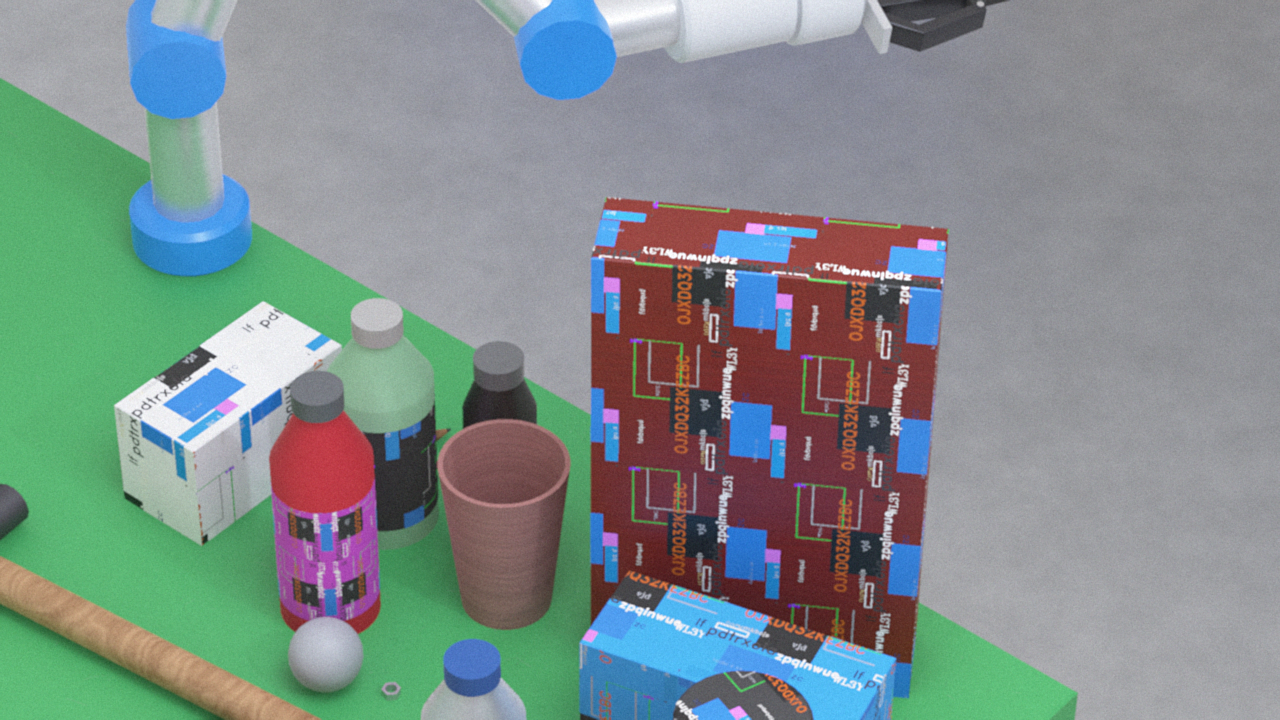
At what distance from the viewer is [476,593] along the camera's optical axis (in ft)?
6.912

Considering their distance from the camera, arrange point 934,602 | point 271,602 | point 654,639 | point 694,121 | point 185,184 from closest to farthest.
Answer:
point 654,639 < point 271,602 < point 185,184 < point 934,602 < point 694,121

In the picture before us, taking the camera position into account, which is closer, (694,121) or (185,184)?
(185,184)

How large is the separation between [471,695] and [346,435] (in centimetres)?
20.6

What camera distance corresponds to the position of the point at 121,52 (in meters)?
3.797

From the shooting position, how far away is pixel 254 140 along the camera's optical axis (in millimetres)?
3682

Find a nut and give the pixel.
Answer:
(391, 687)

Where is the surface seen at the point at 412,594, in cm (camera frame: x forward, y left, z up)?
(214.5, 13.4, -13.8)

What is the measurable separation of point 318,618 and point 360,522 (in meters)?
0.060

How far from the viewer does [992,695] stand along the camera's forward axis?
2085 millimetres

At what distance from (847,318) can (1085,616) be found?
130.9cm

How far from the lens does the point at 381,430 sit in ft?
6.933

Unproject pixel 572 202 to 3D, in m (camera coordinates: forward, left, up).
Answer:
(3.608, 0.067, 0.156)

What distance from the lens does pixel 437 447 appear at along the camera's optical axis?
2.245m

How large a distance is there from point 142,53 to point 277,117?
145.5 cm

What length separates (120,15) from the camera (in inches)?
151.51

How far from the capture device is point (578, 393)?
3.386 metres
